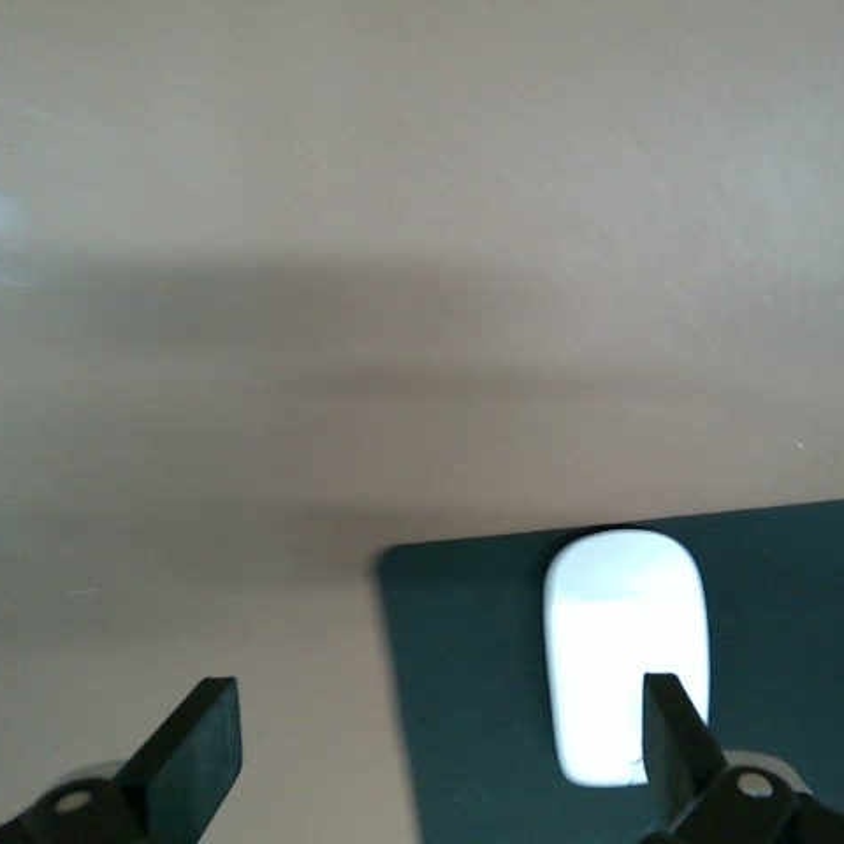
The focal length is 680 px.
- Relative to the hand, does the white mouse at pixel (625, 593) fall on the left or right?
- Right
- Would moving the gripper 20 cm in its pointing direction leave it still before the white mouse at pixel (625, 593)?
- Nope
